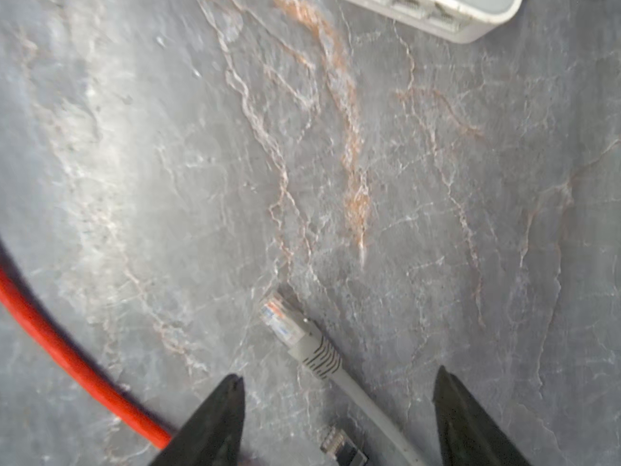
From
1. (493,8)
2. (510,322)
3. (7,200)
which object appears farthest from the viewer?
(510,322)

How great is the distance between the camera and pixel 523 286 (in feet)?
0.489

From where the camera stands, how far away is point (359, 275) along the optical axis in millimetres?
143

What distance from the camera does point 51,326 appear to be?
0.139m

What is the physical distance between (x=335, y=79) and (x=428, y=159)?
0.051 metres

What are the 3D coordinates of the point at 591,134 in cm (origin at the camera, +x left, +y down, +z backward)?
(-13.2, -4.3, -13.5)

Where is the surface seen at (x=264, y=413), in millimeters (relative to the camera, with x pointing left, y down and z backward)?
(20, 76, -154)

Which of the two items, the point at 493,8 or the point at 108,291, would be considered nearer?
the point at 493,8

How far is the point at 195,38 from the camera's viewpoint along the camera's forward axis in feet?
0.391

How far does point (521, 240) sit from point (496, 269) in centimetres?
1.8

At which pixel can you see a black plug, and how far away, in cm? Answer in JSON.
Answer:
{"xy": [347, 453], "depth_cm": 15.2}

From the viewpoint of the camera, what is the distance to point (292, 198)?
0.134 m

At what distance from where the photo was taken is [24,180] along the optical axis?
4.99 inches

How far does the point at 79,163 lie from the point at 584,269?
22.9 cm

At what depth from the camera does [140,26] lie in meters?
0.117

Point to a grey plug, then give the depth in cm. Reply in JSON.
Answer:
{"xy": [288, 325], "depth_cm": 13.3}

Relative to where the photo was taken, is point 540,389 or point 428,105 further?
point 540,389

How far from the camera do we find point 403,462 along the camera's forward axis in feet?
0.542

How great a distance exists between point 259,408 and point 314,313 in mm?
49
